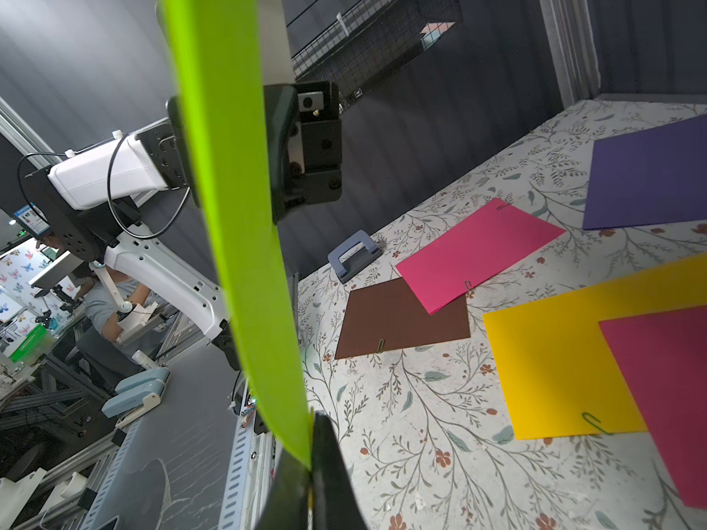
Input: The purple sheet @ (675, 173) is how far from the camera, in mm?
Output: Roughly 427 mm.
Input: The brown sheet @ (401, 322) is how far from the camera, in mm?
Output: Roughly 480 mm.
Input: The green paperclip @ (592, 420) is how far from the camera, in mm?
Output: Roughly 290 mm.
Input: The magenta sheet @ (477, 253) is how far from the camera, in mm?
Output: Roughly 503 mm.
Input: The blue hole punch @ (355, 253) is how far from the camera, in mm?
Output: Roughly 665 mm.
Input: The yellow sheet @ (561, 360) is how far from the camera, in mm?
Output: Roughly 334 mm.
